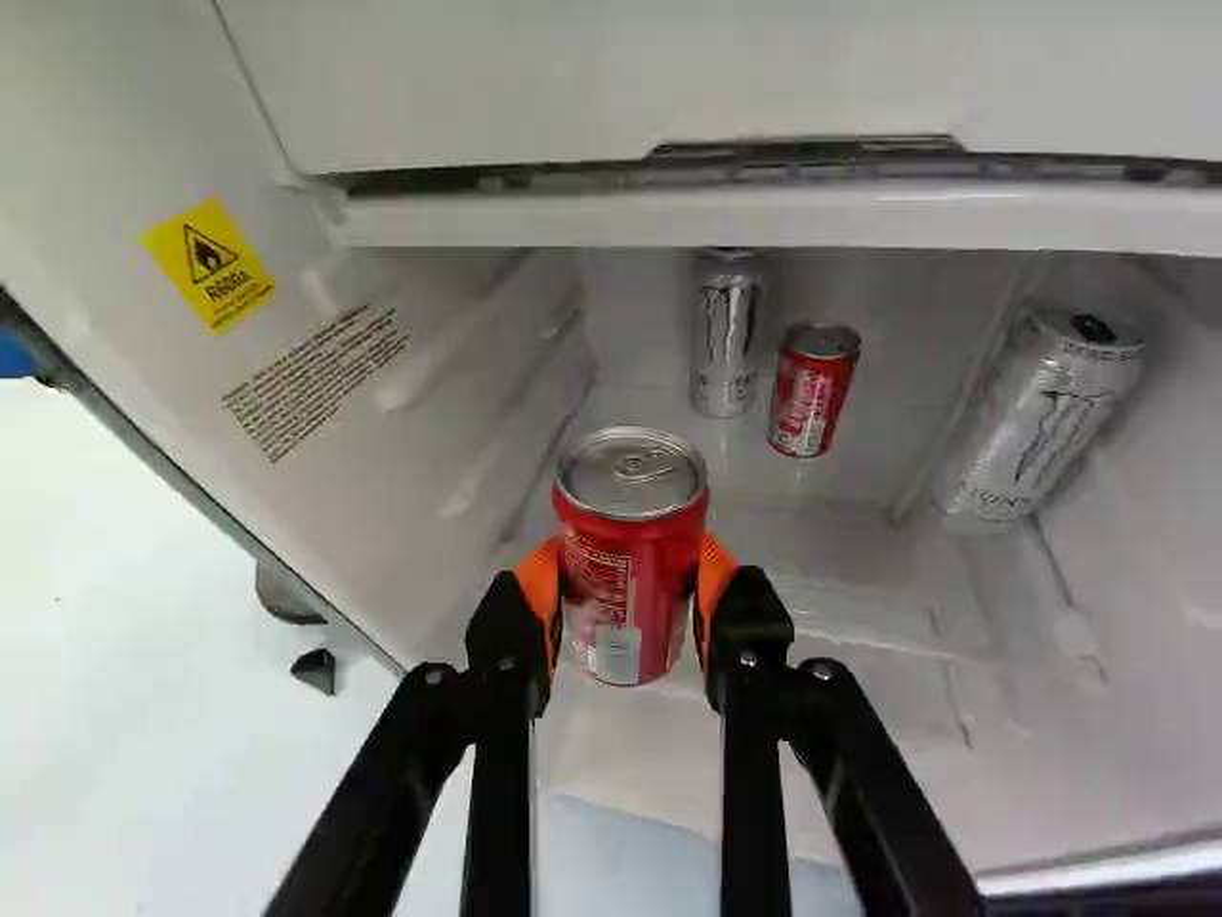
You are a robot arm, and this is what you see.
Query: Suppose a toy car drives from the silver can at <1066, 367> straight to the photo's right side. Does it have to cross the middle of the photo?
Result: no
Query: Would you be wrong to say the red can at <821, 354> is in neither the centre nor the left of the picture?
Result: no
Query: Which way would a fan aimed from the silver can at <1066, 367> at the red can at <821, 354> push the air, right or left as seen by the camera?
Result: left
